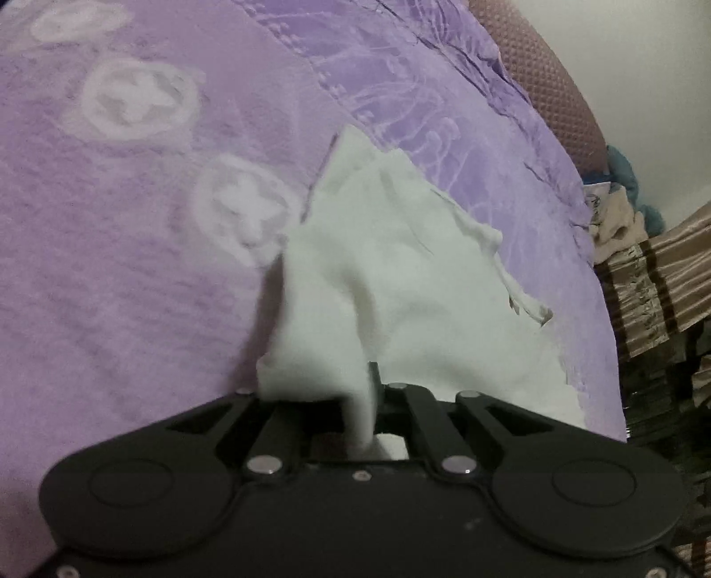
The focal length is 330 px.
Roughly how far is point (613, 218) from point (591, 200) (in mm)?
223

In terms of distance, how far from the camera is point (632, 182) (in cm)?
162.0

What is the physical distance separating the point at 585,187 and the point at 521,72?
29.64 inches

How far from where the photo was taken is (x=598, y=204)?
156.7 centimetres

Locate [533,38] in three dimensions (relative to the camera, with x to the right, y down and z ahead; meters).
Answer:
(0.932, -1.384, 1.230)

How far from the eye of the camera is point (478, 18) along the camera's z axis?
1156mm

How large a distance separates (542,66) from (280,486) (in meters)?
2.02

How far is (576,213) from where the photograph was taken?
1.34m

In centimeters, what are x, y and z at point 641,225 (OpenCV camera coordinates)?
(193.3, -46.8, 166.7)

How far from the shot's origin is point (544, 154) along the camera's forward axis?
1.24 metres

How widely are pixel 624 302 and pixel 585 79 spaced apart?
1.36 metres

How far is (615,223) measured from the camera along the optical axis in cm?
155.8

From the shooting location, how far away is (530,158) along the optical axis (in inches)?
44.89

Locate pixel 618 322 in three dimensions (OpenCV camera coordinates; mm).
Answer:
(1386, 160, 1406)

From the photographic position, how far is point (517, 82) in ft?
4.32

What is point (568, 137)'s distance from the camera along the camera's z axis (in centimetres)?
145.4
